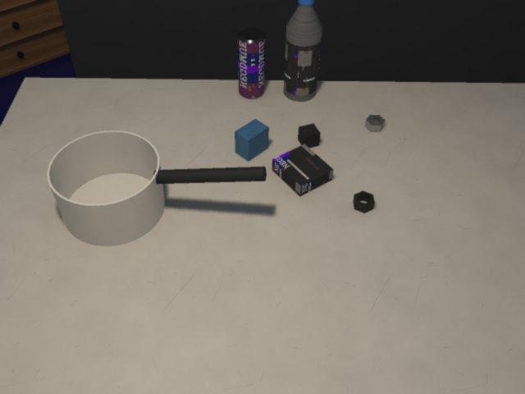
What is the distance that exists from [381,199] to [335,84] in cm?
33.7

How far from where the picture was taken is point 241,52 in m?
1.099

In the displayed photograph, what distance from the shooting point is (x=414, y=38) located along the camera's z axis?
1.508m

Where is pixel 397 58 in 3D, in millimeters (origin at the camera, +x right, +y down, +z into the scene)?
(363, -372, 1552)

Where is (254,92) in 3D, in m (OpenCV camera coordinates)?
(-0.016, -0.210, 1.158)

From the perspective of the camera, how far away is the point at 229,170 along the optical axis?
85.7 centimetres

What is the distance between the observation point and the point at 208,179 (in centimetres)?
86.4

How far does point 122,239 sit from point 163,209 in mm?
91

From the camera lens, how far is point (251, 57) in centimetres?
110.0

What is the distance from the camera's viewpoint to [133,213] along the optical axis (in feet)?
2.854

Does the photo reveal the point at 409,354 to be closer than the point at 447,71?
Yes

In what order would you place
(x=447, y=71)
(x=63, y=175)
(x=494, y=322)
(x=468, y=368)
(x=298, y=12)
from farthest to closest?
(x=447, y=71) → (x=298, y=12) → (x=63, y=175) → (x=494, y=322) → (x=468, y=368)

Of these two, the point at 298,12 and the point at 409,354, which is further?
the point at 298,12

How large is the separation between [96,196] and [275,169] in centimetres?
30.9

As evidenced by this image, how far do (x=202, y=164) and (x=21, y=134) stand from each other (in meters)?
0.354

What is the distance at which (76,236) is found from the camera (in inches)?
35.72

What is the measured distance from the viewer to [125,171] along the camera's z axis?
100.7cm
